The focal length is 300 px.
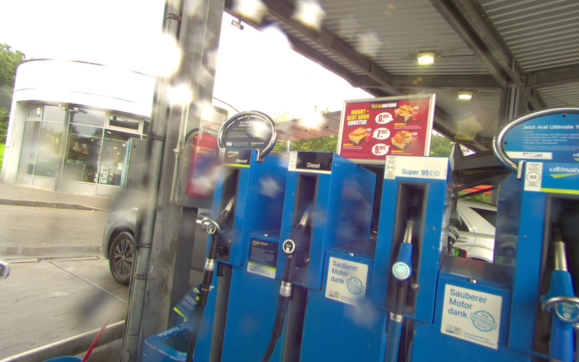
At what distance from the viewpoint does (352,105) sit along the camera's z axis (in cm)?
132

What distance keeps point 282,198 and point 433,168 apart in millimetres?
717

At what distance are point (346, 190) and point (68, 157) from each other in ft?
51.0

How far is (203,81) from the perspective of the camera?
6.38ft

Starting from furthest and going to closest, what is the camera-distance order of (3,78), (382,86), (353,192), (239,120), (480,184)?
(3,78)
(480,184)
(239,120)
(382,86)
(353,192)

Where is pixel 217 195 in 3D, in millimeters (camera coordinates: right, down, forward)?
(-463, 38, 1883)

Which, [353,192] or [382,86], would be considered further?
[382,86]

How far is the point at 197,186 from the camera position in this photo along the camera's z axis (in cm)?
175

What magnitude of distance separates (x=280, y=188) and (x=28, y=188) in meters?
15.4

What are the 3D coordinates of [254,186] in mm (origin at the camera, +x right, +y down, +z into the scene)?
(-168, -12, 1360)

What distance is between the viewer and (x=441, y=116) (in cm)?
127

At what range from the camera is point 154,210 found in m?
3.63

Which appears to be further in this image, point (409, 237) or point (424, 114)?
point (409, 237)

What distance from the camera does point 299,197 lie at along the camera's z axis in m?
1.68

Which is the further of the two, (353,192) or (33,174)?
(33,174)

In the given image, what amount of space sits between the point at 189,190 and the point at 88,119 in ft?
57.5

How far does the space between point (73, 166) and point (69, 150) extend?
0.75 metres

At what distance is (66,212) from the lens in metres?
8.79

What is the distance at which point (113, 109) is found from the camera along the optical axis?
12770 millimetres

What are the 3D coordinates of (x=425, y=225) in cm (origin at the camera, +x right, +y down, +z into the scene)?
(101, 26, 223)

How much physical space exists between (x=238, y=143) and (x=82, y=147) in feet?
64.5

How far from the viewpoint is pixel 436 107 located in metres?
1.21

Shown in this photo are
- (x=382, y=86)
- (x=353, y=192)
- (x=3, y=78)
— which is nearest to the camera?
(x=353, y=192)
